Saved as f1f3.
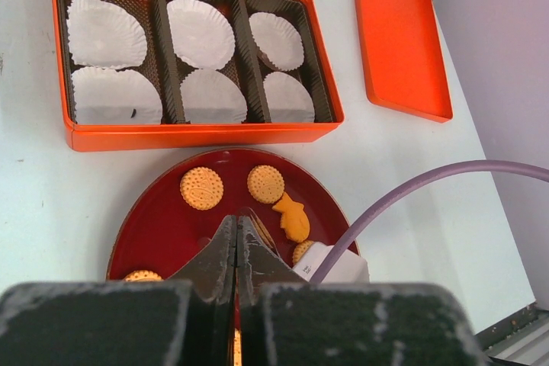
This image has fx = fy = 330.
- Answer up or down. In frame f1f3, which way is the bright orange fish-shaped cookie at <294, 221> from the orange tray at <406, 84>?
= down
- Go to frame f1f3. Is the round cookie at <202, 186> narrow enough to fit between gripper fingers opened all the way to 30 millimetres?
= no
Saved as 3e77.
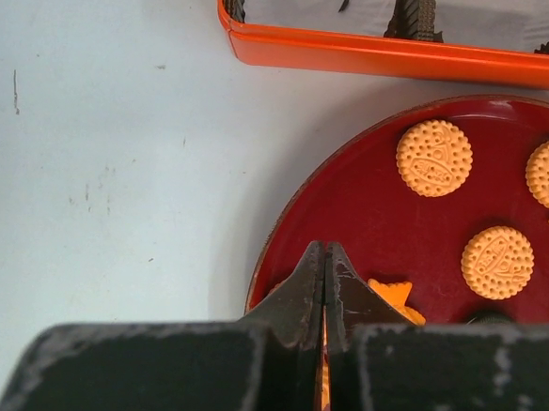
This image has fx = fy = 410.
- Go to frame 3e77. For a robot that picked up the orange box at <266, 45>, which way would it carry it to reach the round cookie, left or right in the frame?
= right
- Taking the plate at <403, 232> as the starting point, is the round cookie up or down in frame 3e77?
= up
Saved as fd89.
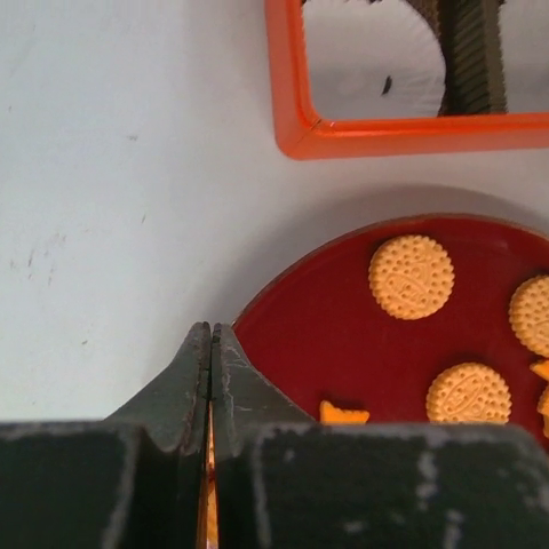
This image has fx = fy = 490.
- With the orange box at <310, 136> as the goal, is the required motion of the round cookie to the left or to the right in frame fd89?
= left
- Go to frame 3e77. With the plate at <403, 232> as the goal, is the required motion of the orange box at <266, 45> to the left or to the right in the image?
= right
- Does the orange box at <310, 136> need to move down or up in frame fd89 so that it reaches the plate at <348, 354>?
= down
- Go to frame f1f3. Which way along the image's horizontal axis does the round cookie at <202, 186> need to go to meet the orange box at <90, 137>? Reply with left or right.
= left
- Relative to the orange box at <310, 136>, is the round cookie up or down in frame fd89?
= down
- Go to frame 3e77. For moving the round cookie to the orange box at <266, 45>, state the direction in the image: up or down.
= up
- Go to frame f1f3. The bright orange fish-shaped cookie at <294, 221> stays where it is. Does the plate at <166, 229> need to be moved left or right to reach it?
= right
